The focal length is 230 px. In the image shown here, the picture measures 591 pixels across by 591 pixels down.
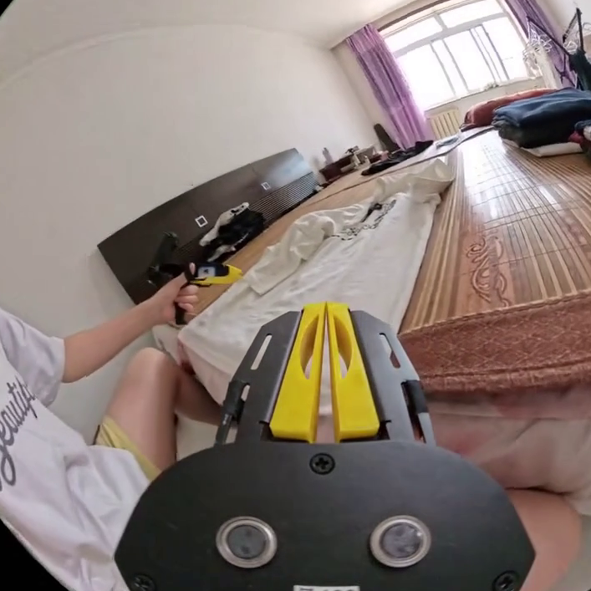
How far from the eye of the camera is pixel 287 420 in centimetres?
6.4

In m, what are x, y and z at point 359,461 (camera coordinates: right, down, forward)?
(0.013, 0.039, 0.046)

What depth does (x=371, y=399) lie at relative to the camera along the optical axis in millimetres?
66

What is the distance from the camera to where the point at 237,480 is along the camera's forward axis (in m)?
0.044

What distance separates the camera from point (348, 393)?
7.0 centimetres

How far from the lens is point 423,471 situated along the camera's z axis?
0.040 meters

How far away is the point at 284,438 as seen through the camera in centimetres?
6.2

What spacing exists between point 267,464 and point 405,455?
3.2 cm

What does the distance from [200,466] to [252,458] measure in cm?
1.3

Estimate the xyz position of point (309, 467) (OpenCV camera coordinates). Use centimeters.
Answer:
(0.2, 4.0, 4.6)

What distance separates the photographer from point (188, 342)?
1.968 feet

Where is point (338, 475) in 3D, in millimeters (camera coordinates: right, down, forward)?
(8, 40, 44)

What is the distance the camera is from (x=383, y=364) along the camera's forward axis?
0.253 ft

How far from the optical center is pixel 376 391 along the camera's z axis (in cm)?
6.8

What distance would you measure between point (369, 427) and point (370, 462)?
1.4 centimetres
